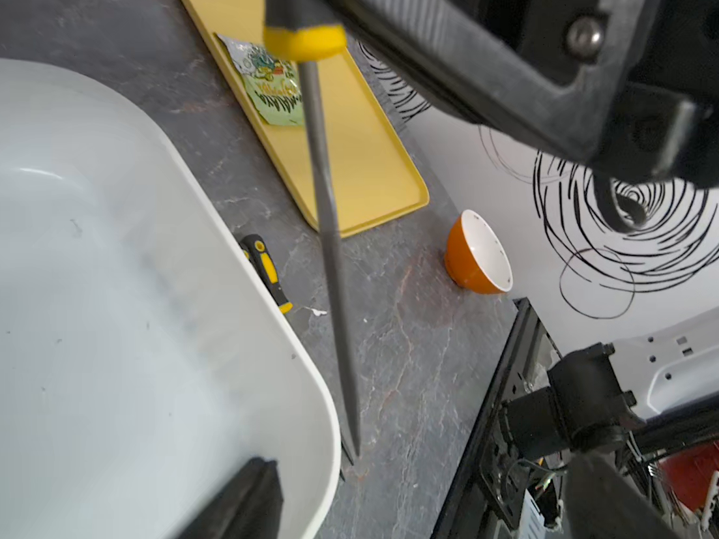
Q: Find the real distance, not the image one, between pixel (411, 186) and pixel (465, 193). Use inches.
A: 7.9
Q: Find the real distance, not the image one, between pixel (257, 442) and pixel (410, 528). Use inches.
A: 6.0
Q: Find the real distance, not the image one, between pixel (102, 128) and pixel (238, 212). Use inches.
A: 5.2
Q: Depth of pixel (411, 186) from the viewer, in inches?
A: 23.9
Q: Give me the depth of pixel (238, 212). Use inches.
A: 14.4
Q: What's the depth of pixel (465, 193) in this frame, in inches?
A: 30.2
